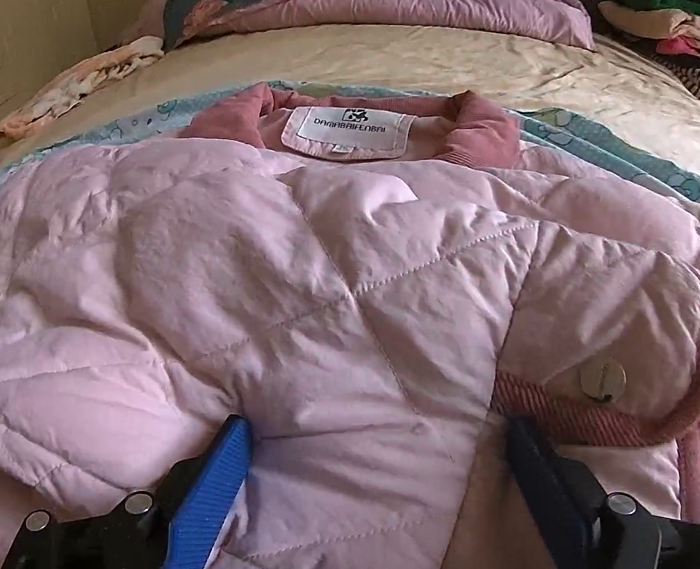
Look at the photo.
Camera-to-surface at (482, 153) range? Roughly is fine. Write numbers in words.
Twenty centimetres.

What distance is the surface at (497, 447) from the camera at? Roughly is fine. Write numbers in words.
Nine centimetres.

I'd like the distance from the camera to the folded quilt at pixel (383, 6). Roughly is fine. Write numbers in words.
Seventy-nine centimetres.

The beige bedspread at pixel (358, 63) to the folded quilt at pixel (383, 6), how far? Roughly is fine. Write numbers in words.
Forty-six centimetres.

